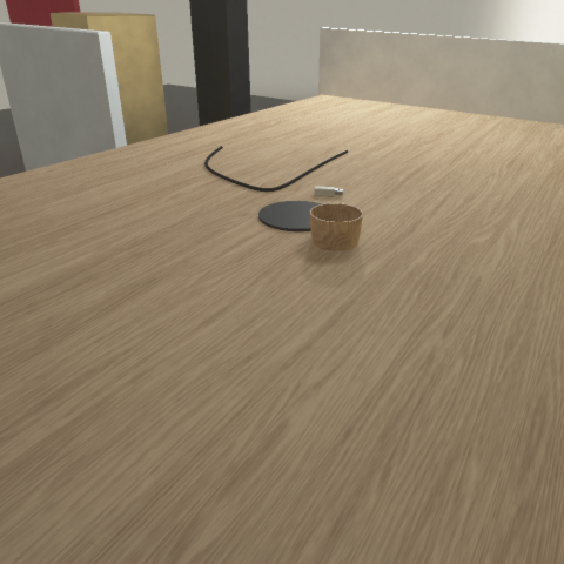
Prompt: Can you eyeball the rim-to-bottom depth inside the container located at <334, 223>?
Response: 3 centimeters

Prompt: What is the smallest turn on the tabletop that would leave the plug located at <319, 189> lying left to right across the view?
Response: 9 deg

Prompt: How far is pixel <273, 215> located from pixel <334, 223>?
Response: 13 centimeters

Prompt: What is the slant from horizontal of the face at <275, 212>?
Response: 0 deg

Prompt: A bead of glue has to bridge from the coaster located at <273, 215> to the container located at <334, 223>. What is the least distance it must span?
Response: 1 centimeter

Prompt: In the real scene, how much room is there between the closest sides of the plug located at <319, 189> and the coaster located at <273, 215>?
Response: 4 centimeters

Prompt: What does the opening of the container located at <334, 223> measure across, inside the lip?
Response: 6 centimeters

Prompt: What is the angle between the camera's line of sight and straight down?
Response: 62 deg

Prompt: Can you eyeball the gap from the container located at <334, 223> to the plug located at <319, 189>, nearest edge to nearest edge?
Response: 13 centimeters

